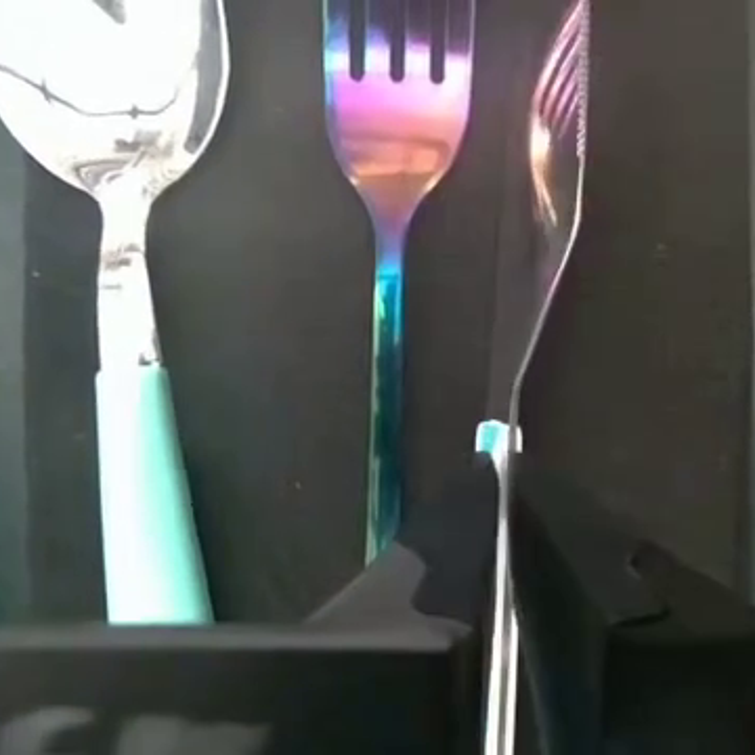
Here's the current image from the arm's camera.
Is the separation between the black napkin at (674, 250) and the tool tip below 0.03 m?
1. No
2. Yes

1

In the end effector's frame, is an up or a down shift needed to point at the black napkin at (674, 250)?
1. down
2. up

2

